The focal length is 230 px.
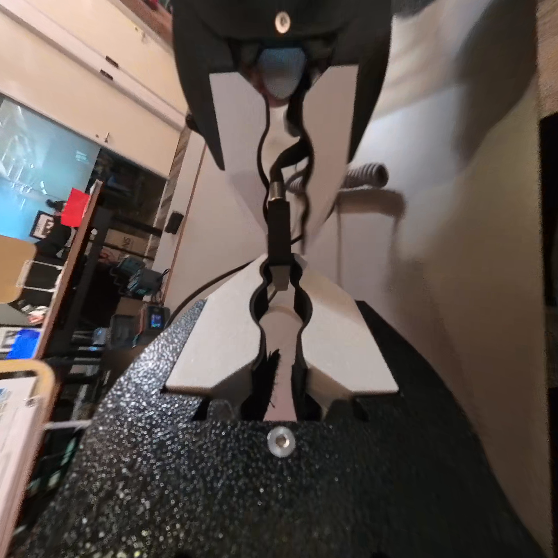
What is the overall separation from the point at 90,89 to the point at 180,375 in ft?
16.09

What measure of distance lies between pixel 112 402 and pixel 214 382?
25 millimetres

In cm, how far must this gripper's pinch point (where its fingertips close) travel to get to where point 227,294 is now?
6.2

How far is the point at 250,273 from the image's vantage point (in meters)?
0.11

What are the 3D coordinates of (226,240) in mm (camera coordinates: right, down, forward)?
(-91, -66, 403)

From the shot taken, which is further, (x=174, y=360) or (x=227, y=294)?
(x=227, y=294)

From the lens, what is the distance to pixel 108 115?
11.115 ft

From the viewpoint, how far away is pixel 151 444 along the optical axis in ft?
0.16

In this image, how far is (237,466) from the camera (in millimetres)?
46

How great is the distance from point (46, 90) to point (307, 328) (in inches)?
186.97

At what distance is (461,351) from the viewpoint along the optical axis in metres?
0.14

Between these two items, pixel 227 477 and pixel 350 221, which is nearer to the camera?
pixel 227 477

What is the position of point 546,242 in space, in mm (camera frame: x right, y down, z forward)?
(165, -23, 144)

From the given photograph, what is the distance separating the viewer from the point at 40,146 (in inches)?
114.77

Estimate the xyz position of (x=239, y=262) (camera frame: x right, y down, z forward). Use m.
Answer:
(-0.061, -0.025, 0.357)

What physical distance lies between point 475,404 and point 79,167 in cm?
443.5

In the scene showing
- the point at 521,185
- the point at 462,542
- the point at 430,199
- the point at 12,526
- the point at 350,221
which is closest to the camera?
the point at 462,542

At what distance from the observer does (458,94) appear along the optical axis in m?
0.19

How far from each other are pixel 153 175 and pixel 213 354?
4576 mm

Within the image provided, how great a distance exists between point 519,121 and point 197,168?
2.074ft

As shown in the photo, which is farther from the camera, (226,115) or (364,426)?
(226,115)

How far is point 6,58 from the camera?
2.72m

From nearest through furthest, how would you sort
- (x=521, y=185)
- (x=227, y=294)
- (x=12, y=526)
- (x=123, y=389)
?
(x=123, y=389) < (x=227, y=294) < (x=521, y=185) < (x=12, y=526)

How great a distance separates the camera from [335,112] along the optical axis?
11.5 centimetres

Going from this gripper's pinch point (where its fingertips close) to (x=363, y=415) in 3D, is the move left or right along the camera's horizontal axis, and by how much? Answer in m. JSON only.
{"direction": "right", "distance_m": 0.021}

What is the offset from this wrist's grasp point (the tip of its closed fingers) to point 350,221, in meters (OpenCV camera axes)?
(0.070, -0.041, 0.077)

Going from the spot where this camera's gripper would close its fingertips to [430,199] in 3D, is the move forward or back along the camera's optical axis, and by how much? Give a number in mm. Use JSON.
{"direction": "forward", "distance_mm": 30}
